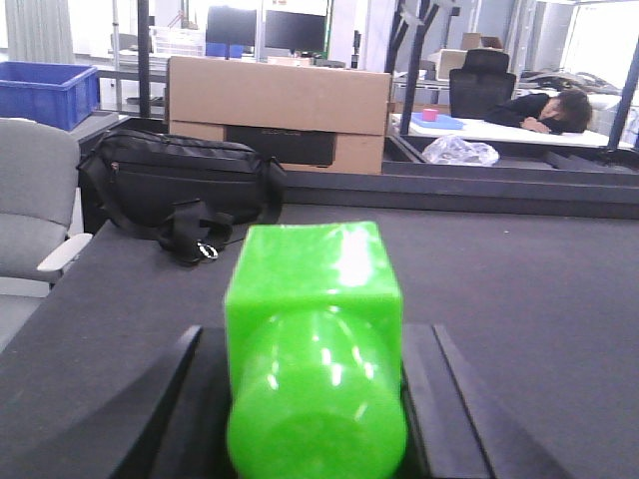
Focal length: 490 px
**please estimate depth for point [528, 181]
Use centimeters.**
About 126.1 centimeters

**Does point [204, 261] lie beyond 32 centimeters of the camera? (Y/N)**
Y

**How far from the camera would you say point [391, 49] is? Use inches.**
About 72.9 inches

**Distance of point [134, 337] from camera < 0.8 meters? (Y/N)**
Y

